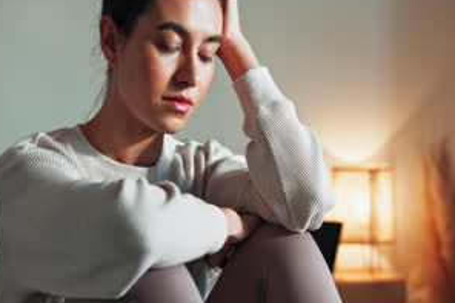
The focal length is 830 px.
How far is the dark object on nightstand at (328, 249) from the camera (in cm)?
282.2
